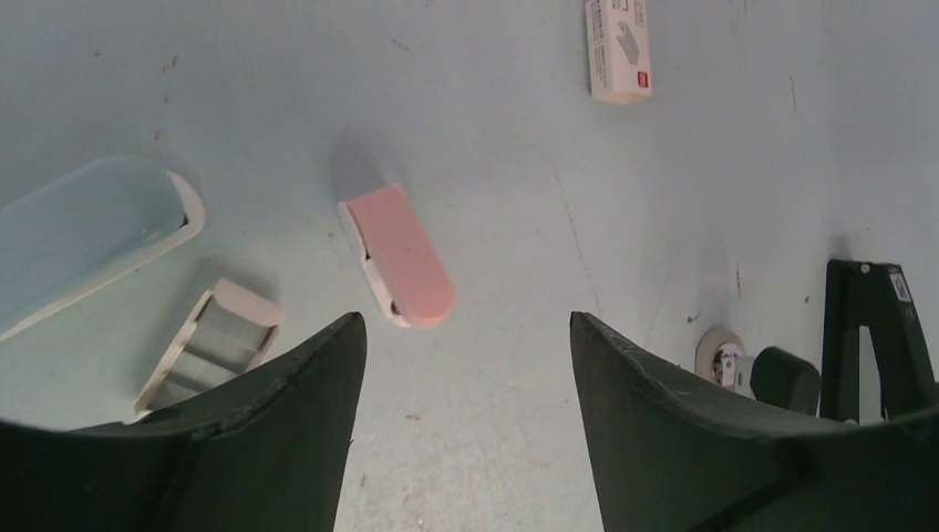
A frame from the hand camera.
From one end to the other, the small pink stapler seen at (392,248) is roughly 6 centimeters.
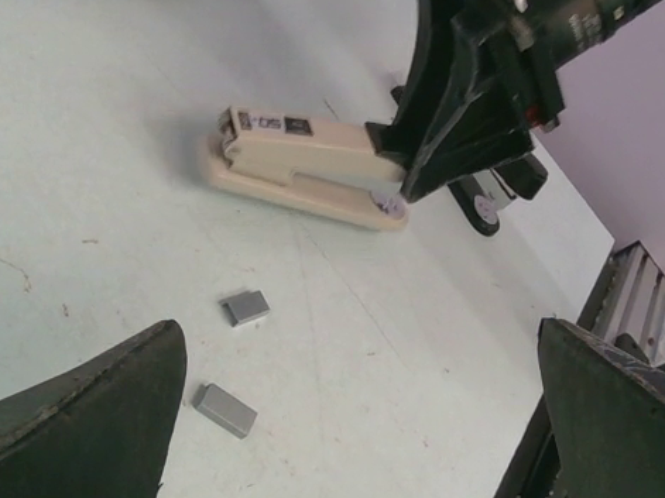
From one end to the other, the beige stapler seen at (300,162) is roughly 11 centimeters.
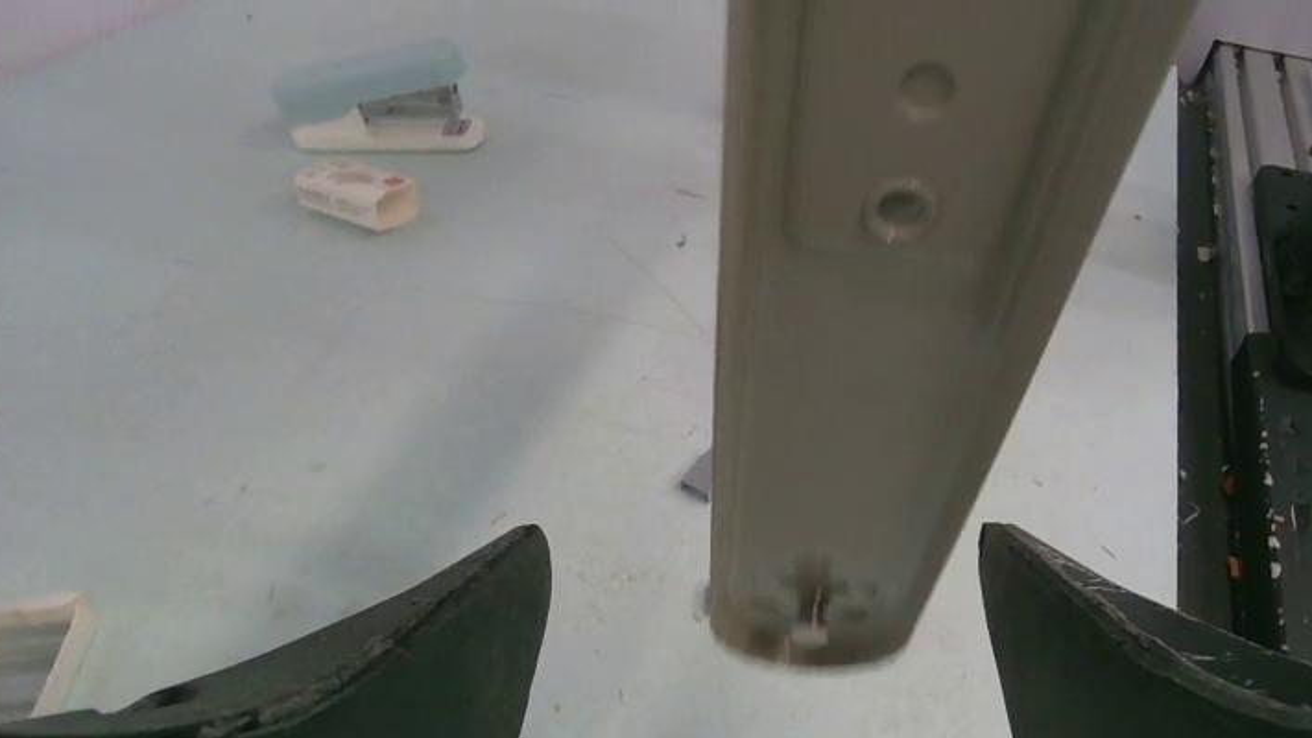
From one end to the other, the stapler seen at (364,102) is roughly 10 centimeters.
